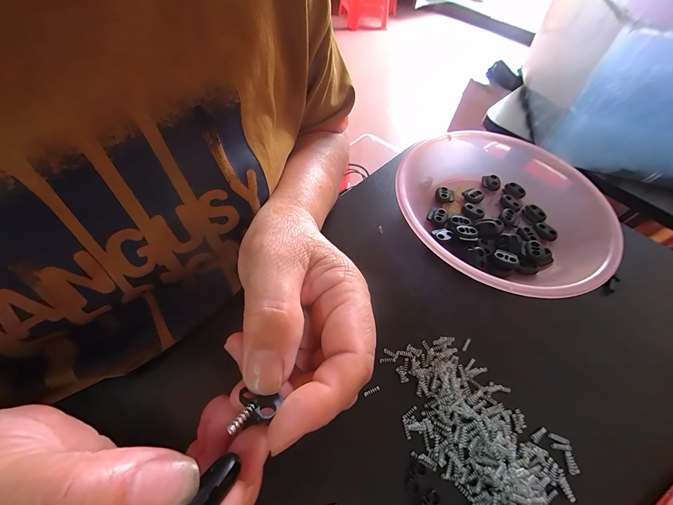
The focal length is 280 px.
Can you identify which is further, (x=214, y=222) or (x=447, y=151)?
(x=447, y=151)

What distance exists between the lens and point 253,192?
0.187 meters

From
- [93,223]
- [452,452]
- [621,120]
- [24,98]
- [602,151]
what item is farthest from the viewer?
[602,151]

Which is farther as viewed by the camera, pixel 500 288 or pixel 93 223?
pixel 500 288

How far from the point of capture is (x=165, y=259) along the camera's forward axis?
17.0cm

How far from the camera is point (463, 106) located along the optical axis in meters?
1.253

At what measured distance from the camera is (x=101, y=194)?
14.7 cm

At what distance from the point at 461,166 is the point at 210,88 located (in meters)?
0.274

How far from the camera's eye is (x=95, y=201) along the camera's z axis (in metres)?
0.147

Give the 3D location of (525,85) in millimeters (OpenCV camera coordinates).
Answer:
(304, -268, 455)

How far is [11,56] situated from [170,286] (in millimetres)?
132

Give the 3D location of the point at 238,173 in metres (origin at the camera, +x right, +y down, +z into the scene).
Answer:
(-0.061, -0.049, 0.176)

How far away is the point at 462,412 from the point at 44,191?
0.854 ft

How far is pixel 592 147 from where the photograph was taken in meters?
0.351

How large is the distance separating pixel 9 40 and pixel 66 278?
103 mm

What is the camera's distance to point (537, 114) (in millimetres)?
390

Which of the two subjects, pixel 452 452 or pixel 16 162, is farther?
pixel 452 452

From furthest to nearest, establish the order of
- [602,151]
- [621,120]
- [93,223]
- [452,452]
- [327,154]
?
[602,151] → [621,120] → [327,154] → [452,452] → [93,223]

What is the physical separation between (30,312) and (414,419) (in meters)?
0.223

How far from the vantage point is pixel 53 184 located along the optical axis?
13.4 cm

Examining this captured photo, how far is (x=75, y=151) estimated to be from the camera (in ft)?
0.439

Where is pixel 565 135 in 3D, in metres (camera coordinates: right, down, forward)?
(0.279, -0.142, 0.345)

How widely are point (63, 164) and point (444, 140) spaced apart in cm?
32.5
